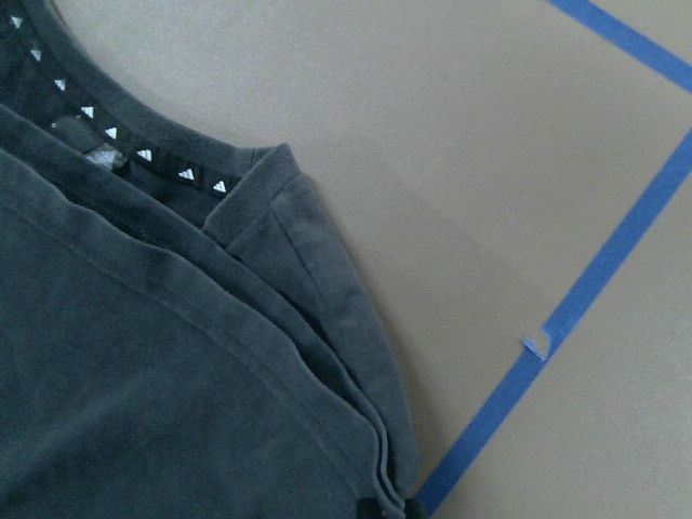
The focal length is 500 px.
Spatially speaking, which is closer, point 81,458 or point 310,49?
point 81,458

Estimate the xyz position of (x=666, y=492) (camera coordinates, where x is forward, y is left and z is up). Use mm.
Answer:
(214, -138, -101)

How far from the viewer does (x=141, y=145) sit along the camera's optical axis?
0.243m

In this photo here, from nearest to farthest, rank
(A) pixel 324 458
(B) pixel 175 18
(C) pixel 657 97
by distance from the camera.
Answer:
(A) pixel 324 458
(C) pixel 657 97
(B) pixel 175 18

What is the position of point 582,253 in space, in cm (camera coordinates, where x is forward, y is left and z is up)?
(22.6, -10.6, 0.2)

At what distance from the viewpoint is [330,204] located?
23.9 centimetres

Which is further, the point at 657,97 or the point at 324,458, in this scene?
the point at 657,97

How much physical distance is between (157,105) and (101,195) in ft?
0.175

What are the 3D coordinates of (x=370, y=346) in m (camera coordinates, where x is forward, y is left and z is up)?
(0.217, -0.010, -0.038)

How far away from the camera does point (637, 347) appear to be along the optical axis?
22.1cm

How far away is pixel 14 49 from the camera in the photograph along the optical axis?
0.846 ft

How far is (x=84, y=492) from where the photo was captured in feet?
0.721

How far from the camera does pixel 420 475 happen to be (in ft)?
0.744

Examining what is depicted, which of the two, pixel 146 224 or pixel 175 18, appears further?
pixel 175 18

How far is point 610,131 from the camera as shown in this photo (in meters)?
0.229

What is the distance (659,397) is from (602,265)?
6.2 cm

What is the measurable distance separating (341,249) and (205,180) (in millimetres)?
74

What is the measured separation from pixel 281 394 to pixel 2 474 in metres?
0.131

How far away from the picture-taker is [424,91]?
23.9cm

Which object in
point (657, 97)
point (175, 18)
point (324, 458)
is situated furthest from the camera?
point (175, 18)

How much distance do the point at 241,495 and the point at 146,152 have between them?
163mm

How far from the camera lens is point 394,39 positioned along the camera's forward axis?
0.242 meters

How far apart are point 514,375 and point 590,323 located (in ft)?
0.136
